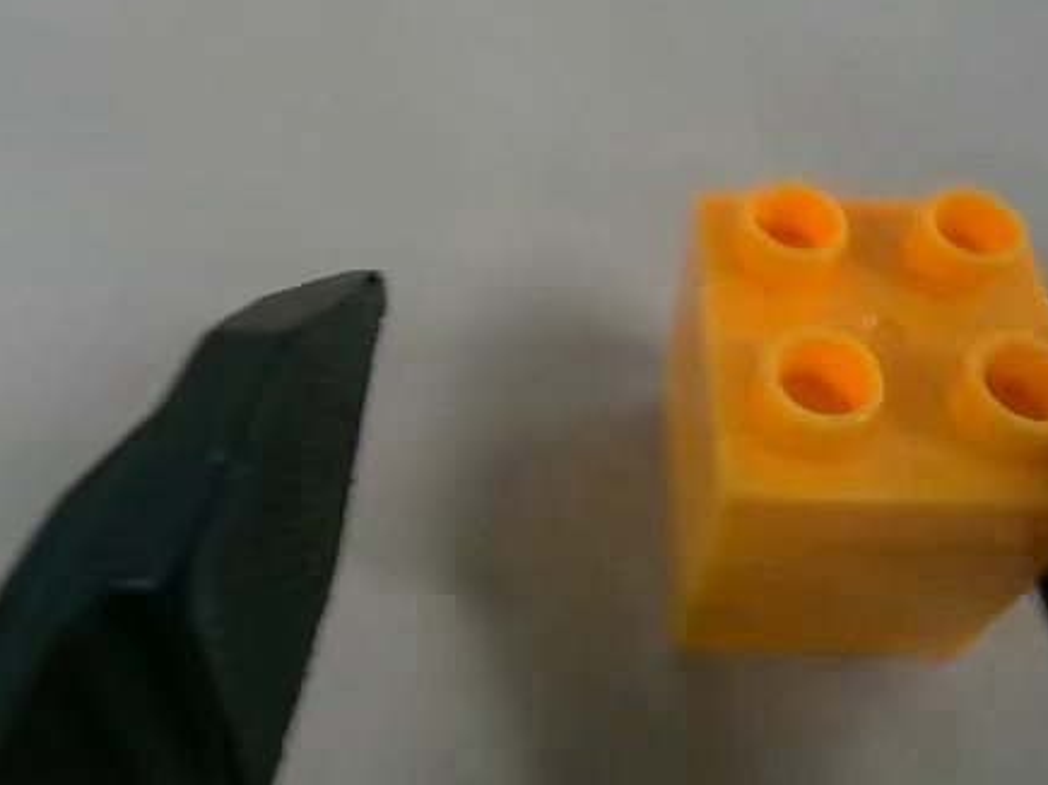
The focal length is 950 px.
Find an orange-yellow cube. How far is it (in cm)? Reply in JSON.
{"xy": [880, 412], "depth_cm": 7.8}
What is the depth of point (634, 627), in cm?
9.7
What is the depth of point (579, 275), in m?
0.124
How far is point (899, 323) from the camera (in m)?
0.085
